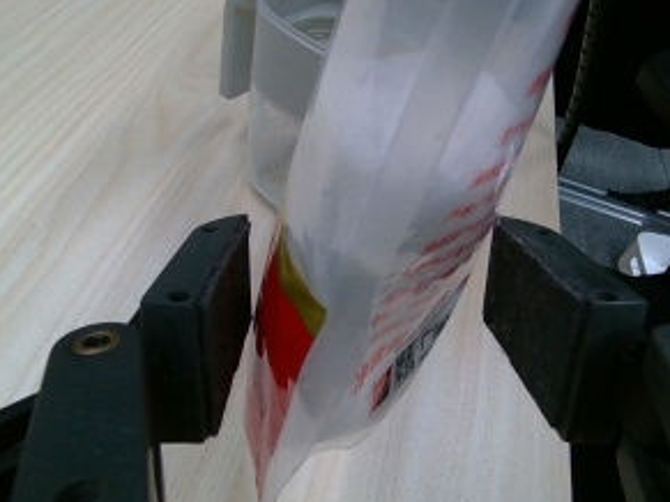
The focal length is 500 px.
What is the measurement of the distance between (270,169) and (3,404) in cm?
15.4

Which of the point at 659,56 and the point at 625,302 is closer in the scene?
the point at 625,302

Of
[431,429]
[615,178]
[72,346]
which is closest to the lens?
[72,346]

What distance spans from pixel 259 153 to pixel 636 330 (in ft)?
0.685

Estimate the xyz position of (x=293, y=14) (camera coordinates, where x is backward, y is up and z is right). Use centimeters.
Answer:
(-22.8, 10.8, -1.9)

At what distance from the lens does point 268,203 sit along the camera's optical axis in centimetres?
27.7

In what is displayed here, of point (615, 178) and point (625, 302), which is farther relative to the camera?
point (615, 178)

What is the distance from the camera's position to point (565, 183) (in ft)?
4.401

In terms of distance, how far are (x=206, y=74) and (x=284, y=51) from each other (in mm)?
158

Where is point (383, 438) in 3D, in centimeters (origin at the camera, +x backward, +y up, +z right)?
(-20.7, -7.8, 2.0)

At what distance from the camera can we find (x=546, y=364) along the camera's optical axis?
0.269 feet

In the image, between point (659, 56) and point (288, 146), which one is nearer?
point (288, 146)

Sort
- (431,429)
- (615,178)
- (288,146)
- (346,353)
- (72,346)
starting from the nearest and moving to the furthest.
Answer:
(72,346), (346,353), (431,429), (288,146), (615,178)

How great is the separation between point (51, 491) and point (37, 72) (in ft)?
1.107

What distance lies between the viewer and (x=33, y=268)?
0.747 feet

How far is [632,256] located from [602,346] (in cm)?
124.2

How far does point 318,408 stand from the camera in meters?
0.110

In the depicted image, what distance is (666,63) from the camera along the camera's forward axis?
343 millimetres

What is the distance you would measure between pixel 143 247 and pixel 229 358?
0.172 m

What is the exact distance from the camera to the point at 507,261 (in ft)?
0.325

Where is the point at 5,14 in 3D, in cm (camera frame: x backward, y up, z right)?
(-34.6, 16.4, -22.9)

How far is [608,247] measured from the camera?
1221mm

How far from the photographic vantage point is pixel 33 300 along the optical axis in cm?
21.8
